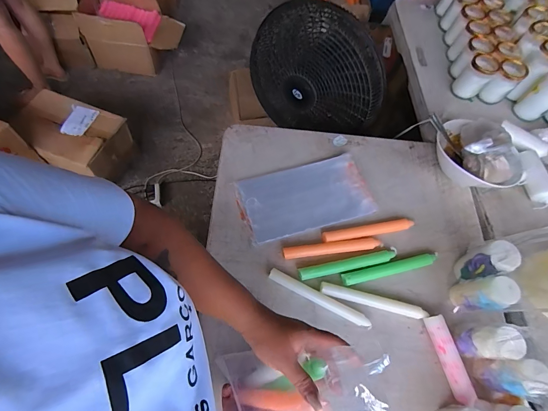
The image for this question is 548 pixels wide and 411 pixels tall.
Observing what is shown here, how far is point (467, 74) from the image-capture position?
2.903 ft

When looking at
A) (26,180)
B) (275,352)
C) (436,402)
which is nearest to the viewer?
(26,180)

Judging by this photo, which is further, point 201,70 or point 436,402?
point 201,70

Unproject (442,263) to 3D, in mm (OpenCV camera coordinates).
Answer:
(345, 120, 684)

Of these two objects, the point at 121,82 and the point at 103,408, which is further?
the point at 121,82

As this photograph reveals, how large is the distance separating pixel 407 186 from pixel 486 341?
13.52 inches

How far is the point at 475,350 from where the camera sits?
56.5 centimetres

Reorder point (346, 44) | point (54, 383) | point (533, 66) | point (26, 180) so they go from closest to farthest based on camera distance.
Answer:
1. point (54, 383)
2. point (26, 180)
3. point (346, 44)
4. point (533, 66)

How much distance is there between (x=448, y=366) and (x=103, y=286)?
60.4cm

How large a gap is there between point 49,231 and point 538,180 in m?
0.94

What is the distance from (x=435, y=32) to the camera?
3.411ft

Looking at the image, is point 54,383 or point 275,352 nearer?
point 54,383

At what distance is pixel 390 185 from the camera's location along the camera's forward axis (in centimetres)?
74.9

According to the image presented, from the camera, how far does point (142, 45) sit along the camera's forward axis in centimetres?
161.8

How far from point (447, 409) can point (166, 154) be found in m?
1.44

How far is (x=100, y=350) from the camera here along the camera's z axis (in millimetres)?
186

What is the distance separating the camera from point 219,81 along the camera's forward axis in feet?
5.91

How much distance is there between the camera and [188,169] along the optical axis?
157.0cm

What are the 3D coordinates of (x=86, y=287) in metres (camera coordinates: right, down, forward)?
(-0.124, 0.054, 0.196)

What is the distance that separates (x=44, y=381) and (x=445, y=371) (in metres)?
0.63

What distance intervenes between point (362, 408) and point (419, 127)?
79.7 centimetres

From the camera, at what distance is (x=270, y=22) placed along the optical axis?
0.89 metres

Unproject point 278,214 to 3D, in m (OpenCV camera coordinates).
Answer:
(0.007, 0.019, 0.679)
